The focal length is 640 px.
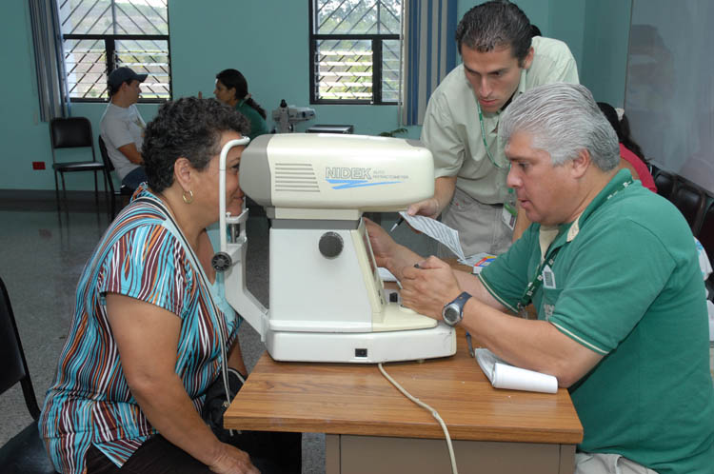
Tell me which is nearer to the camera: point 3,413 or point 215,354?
point 215,354

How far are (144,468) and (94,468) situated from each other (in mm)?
98

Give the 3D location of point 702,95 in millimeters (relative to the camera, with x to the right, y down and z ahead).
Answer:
(1479, -606, 2742)

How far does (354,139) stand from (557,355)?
527mm

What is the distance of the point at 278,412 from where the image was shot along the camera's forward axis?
1064mm

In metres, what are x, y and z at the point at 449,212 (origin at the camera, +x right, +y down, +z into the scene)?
(0.36, -0.09, 2.47)

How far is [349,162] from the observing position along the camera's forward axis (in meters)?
1.12

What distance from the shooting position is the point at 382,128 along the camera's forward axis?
6707 mm

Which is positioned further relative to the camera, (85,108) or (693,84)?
(85,108)

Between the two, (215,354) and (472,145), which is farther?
(472,145)

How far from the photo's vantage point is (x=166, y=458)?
132 cm

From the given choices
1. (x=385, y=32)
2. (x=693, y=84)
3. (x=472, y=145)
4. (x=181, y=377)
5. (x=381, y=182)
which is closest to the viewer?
(x=381, y=182)

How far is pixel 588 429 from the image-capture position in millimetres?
1212

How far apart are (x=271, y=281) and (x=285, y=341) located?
0.12m

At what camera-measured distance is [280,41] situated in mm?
6629

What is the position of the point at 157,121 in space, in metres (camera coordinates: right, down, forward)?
(-0.44, -0.26, 1.42)

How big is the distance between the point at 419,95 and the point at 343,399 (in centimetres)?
564

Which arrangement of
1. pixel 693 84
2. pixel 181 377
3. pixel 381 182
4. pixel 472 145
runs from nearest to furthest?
pixel 381 182
pixel 181 377
pixel 472 145
pixel 693 84

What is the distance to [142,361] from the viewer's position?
1.22 metres

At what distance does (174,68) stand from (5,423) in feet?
16.7

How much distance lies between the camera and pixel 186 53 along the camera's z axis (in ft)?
22.2

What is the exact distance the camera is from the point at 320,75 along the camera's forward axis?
676cm

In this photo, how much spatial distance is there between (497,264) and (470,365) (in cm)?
39
